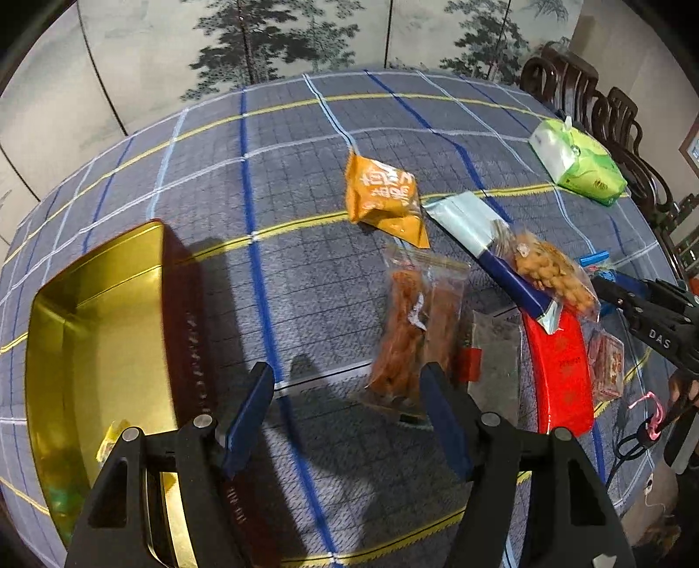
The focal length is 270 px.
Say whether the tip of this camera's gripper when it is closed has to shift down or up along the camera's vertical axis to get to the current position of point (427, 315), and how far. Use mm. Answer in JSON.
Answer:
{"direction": "up", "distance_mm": 25}

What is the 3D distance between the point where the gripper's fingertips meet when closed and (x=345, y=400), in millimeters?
25

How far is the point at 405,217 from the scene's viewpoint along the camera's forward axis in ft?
0.579

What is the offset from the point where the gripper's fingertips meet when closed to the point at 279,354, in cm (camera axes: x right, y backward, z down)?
(-4.0, -2.1, -0.2)

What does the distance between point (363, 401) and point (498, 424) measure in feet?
0.275

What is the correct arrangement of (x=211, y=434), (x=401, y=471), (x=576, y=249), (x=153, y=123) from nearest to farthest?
(x=211, y=434) → (x=401, y=471) → (x=576, y=249) → (x=153, y=123)

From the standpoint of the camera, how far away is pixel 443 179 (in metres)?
0.218

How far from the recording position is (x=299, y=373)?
146 mm

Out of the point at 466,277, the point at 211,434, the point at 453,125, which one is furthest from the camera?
the point at 453,125

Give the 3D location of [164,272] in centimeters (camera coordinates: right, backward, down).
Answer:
(-9.8, -11.8, -1.3)

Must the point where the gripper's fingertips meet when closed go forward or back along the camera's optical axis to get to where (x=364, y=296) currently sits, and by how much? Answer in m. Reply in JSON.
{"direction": "forward", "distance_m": 0.038}

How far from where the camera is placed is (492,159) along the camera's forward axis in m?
0.238

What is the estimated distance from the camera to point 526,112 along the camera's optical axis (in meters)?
0.333

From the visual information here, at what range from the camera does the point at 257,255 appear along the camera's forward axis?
0.588 ft

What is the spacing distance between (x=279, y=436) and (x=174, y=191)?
240 millimetres

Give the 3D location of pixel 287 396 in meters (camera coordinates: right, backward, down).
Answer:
(-0.034, -0.141, 0.056)

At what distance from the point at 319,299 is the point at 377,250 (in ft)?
0.178

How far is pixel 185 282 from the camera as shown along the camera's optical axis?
0.142m

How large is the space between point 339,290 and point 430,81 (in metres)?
0.436

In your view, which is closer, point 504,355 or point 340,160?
point 504,355

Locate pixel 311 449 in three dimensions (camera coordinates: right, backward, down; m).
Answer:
(-0.020, -0.129, 0.083)

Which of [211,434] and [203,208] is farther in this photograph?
[203,208]

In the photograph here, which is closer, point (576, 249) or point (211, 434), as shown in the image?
point (211, 434)

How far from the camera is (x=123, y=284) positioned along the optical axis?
0.542ft

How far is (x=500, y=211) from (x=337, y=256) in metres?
0.153

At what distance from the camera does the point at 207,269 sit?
0.175 meters

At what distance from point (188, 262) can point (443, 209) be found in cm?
17.7
